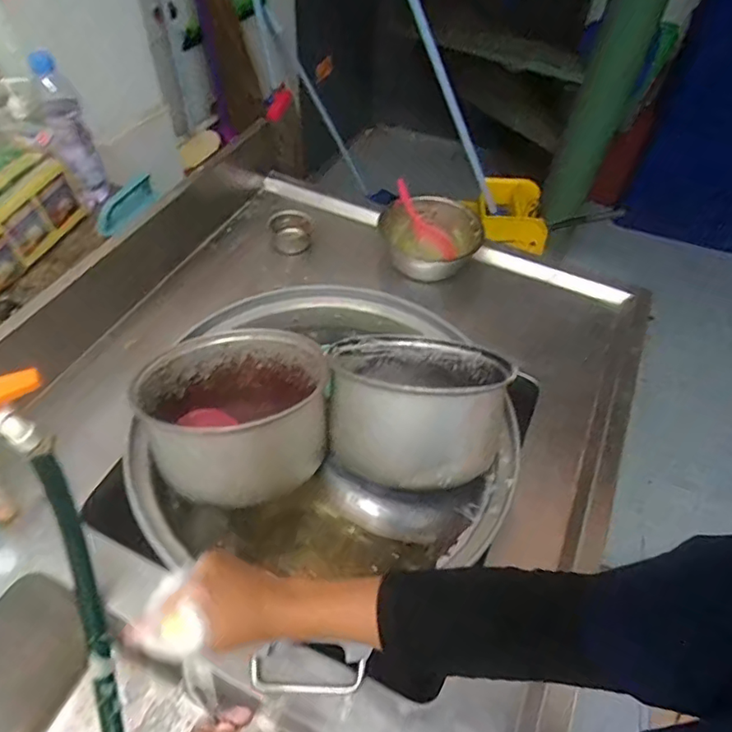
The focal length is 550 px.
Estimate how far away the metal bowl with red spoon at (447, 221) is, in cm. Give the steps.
Opposite edges: (379, 231), (484, 232)
Actual size across the line of sight ≈ 17.4 cm
Size in the image = √((484 - 379)² + (232 - 231)²) = 105 px
Depth = focal length · actual size / size in the image = 550 · 17.4 / 105 = 91.1 cm
